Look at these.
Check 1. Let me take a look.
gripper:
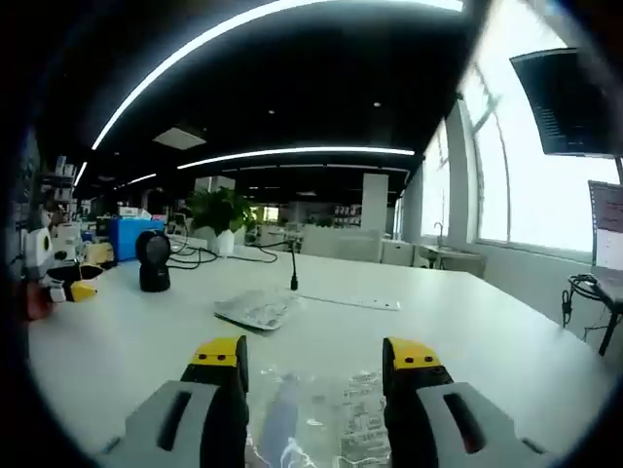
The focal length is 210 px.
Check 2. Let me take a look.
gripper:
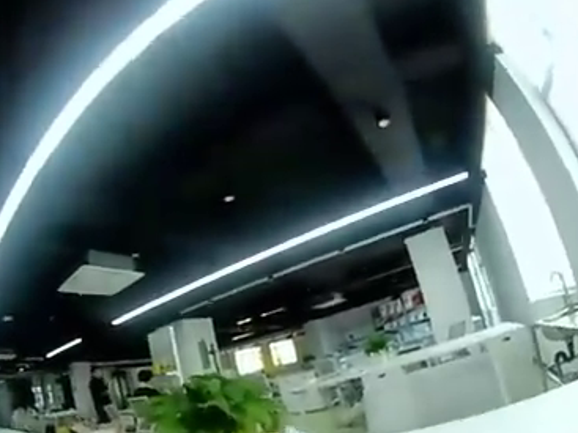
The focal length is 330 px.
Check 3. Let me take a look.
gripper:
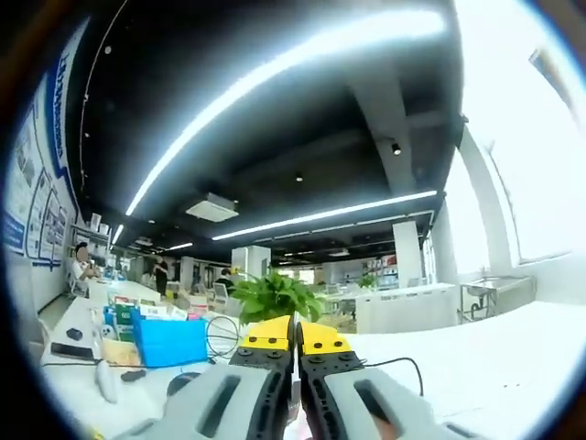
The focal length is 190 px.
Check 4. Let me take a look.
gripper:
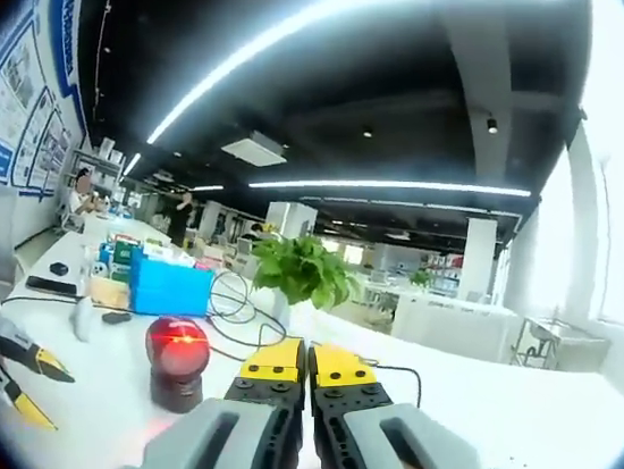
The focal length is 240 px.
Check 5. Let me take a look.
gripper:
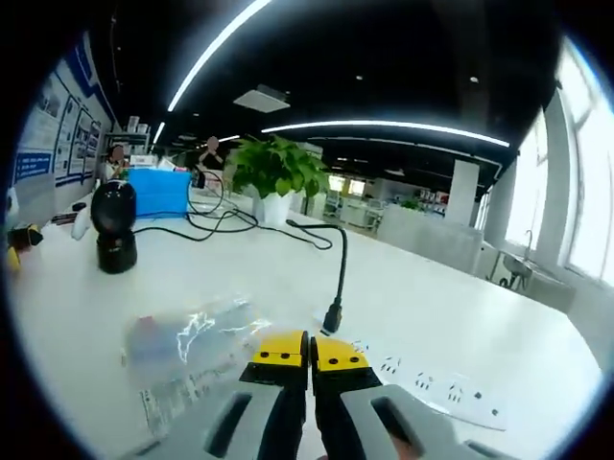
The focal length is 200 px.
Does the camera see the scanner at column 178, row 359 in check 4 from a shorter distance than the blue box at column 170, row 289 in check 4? Yes
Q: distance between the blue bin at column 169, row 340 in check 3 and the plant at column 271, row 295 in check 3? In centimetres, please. ~37.3 cm
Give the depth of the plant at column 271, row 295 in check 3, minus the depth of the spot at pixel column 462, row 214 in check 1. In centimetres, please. -123.2 cm
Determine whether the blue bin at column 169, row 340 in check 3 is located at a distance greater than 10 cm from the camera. Yes
